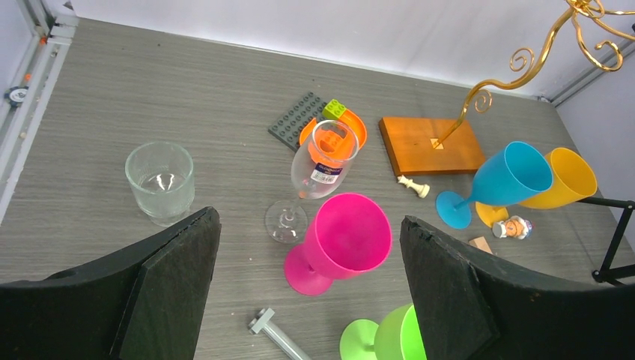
Find: distance between gripper tips and the pink plastic goblet at (344, 249).
A. 6.0 cm B. 26.5 cm C. 16.1 cm D. 9.8 cm
B. 26.5 cm
